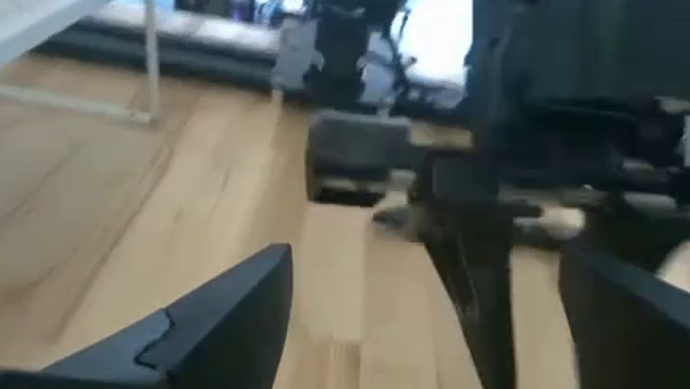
Of point (115, 101) and point (351, 319), which lies nearer to the camera?
point (351, 319)
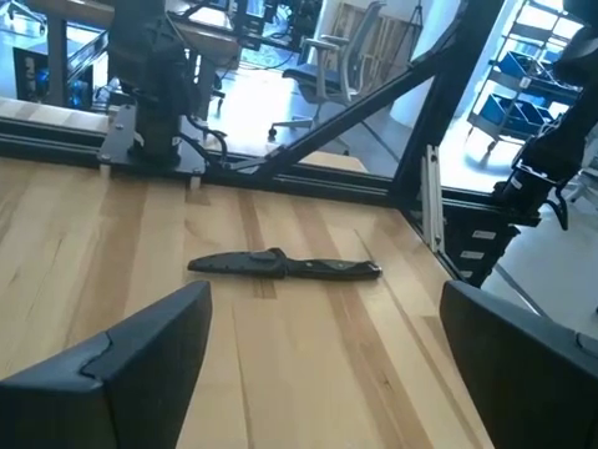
Of point (211, 367) and point (451, 227), which lies nearer to the camera?
point (211, 367)
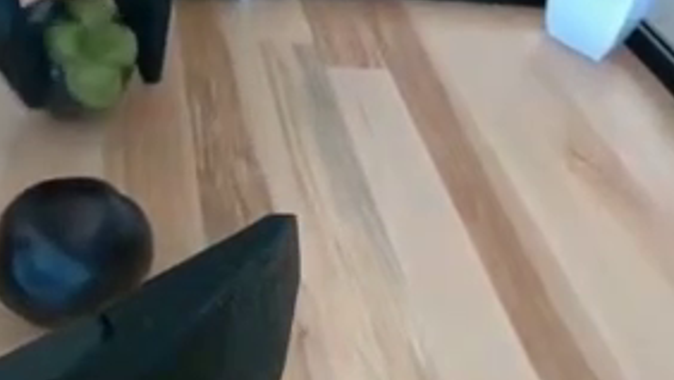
Of point (445, 34) and point (87, 87), which lies nearer to the camera?
point (87, 87)
